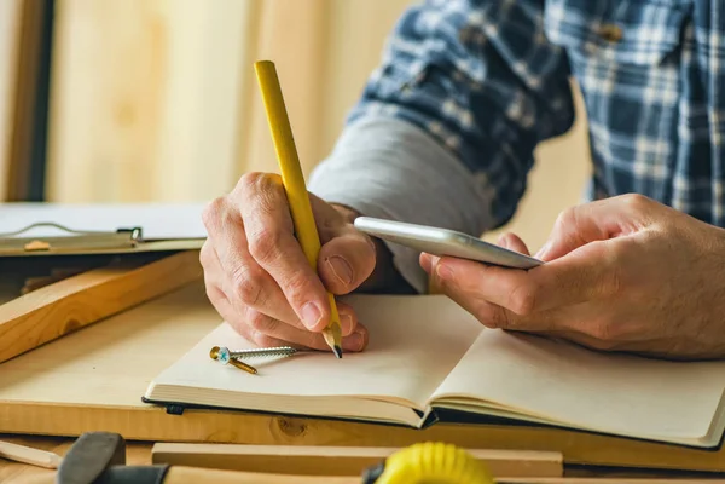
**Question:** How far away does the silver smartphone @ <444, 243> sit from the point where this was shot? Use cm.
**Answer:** The silver smartphone @ <444, 243> has a depth from the camera of 82.3 cm.

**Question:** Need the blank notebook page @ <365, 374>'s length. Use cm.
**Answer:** The length of the blank notebook page @ <365, 374> is about 20.0 cm.

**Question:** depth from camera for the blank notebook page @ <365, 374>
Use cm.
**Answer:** The range from the camera to the blank notebook page @ <365, 374> is 85.9 cm.

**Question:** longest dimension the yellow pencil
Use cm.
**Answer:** At its longest, the yellow pencil measures roughly 19.7 cm.

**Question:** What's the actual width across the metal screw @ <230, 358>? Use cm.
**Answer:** The breadth of the metal screw @ <230, 358> is about 0.8 cm.

